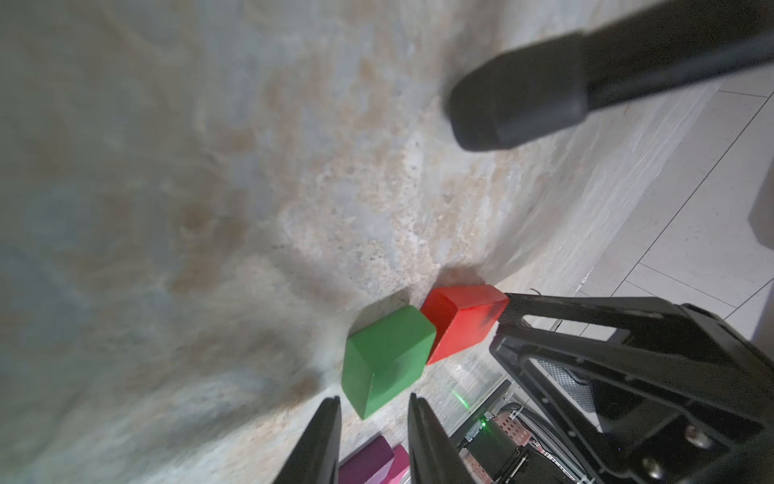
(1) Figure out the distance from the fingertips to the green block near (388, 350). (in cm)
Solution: approximately 2.2 centimeters
